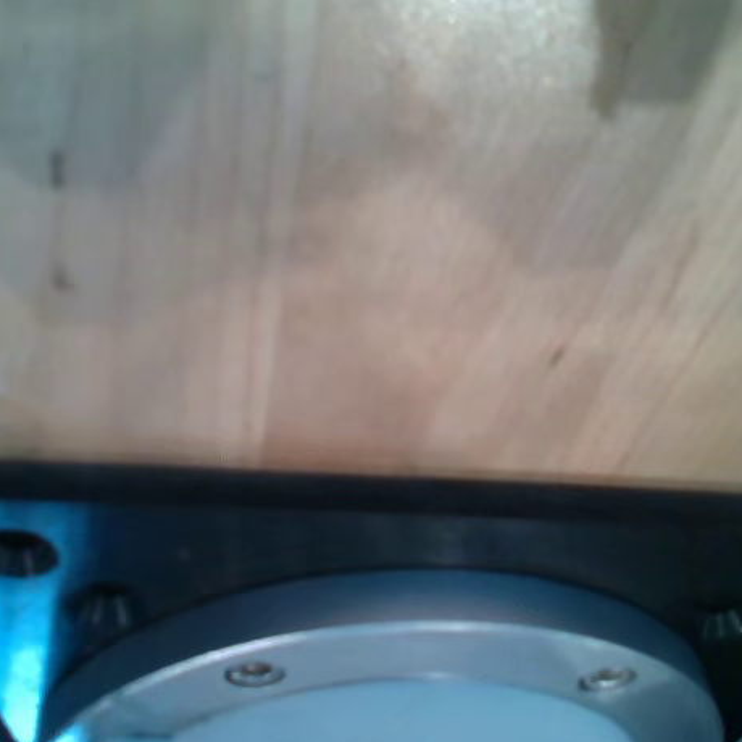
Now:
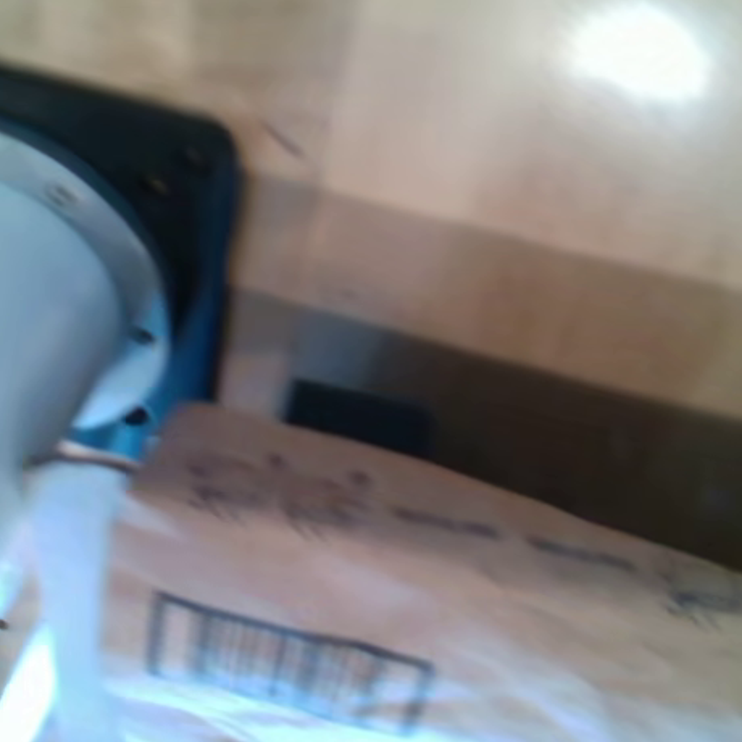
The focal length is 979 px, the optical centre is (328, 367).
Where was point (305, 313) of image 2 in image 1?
out of view
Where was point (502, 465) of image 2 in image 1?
out of view
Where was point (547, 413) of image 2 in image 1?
out of view
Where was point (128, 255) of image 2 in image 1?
[681, 726]
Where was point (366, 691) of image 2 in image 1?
out of view
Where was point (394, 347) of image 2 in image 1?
out of view
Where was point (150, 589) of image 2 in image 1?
out of view
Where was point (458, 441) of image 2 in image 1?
out of view
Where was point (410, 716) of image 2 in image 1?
out of view
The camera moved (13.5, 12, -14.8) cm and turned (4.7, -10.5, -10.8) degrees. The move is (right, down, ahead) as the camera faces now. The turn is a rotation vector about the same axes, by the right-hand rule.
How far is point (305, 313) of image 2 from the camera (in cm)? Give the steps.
In image 1: out of view, so can't triangulate
Depth by eye ≈ 31.7 cm
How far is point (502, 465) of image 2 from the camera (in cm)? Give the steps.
In image 1: out of view, so can't triangulate
Depth by eye ≈ 34.2 cm
